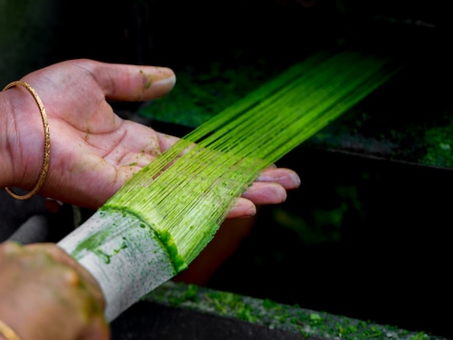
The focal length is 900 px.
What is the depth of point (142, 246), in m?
0.441
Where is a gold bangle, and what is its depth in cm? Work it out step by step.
Position in the image: (45, 144)
Edge pixels: (29, 84), (36, 192)
Size in pixels = √((36 − 29)² + (192 − 84)²) = 108 px
Physical size ≈ 6.3 cm
Depth = focal length × physical size / size in pixels = 900 × 6.3 / 108 = 52.5 cm
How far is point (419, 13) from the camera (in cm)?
65.9
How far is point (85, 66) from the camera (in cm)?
54.5
